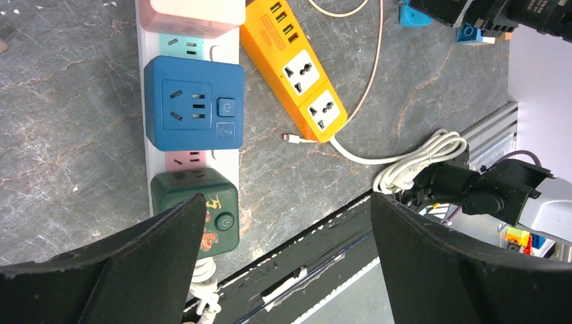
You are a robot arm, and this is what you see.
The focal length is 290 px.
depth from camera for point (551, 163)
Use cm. Measured from the camera, point (551, 163) is 62.6 cm away.
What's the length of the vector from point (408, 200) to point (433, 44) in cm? In the real scene, point (408, 200) and point (433, 44) are separated by 24.3 cm, point to point.
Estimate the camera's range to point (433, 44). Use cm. From the lens, point (433, 44) is about 44.0 cm away.
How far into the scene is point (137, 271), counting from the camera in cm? Point (137, 271) lies at roughly 8.3 cm from the camera.
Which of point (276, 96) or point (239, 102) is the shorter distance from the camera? Of the two, point (276, 96) and point (239, 102), the one nearest the camera is point (239, 102).
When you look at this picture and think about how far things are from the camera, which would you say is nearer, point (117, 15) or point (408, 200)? Looking at point (117, 15) and point (408, 200), what sits nearer the lens is point (117, 15).
